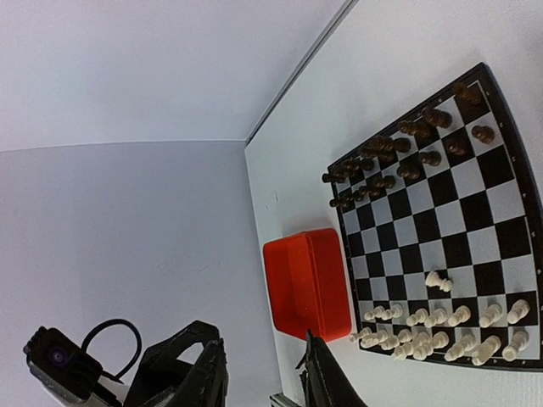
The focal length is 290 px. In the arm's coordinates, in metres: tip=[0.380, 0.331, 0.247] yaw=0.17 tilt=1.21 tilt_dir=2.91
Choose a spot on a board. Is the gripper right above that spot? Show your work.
Board: pixel (464, 220)
Going straight down, the gripper lands at: (516, 251)
Offset right in the image ≈ -0.059 m
Offset up in the image ≈ 0.019 m
Image right, in the arm's axes = (cos(yaw), sin(yaw)) = (cos(0.17), sin(0.17)) = (0.986, 0.169)
Image up, in the arm's axes = (-sin(yaw), cos(yaw)) = (-0.169, 0.986)
Move = offset right · image right + offset up · image up = -0.059 · (0.986, 0.169) + 0.019 · (-0.169, 0.986) = (-0.061, 0.009) m
Goal = tip + move = (0.380, 0.331) + (-0.061, 0.009) = (0.319, 0.340) m
Length of the move = √((-0.061)² + 0.009²) = 0.062 m
Lined up (within 0.02 m)? 0.062 ≥ 0.02, so no
